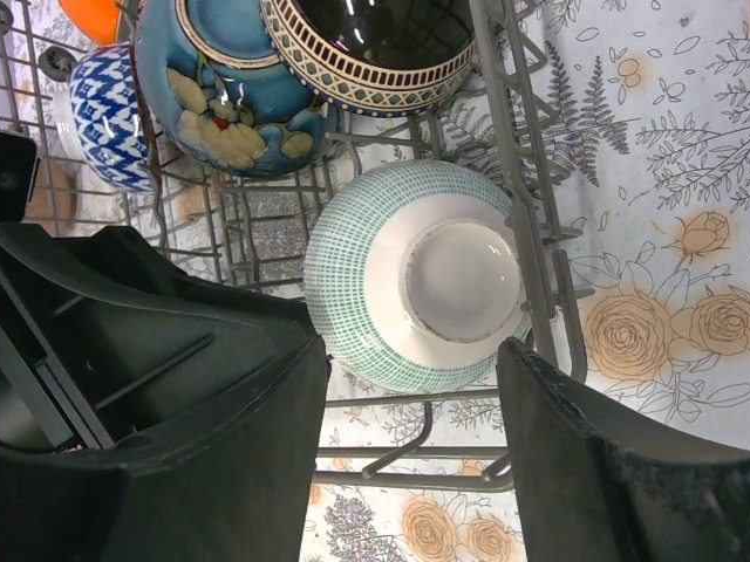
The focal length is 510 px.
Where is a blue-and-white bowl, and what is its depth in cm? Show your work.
Location: (103, 94)
Endpoints: (96, 50), (119, 187)
Size in the image = sqrt((119 - 96)^2 + (187 - 50)^2) = 139 px
Actual size: about 9.3 cm
Depth = focal length * actual size / size in the image = 510 * 9.3 / 139 = 34.1 cm
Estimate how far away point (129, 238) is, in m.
0.25
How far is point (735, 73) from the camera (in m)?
0.21
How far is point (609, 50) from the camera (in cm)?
23.6
